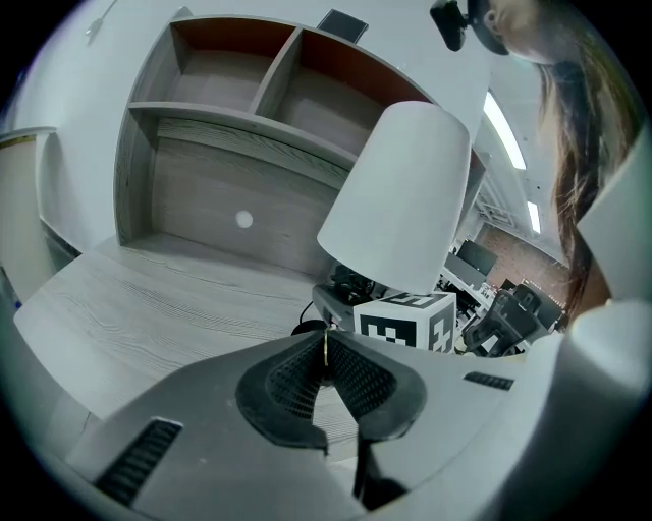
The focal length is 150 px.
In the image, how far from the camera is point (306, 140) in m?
0.220

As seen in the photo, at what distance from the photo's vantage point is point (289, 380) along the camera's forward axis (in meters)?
0.067

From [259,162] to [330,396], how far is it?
0.500 metres

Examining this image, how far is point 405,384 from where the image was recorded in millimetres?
47

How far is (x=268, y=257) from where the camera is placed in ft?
1.452

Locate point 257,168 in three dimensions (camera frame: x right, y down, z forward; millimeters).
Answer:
(-164, -222, 325)

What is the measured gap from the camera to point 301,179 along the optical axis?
0.358m

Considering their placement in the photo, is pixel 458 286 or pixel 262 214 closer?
pixel 262 214

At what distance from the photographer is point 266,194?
36.2 cm

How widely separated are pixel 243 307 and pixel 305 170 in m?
0.337

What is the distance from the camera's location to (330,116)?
0.288 metres

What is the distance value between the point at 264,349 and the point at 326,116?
0.445m

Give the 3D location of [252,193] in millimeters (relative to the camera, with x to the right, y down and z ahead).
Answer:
(-184, -167, 353)

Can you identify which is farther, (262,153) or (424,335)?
(262,153)

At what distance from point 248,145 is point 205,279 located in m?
0.319

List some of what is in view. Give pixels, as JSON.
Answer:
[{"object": "shelving", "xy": [255, 91]}]

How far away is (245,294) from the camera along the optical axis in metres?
0.311

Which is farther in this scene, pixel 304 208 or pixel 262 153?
pixel 304 208
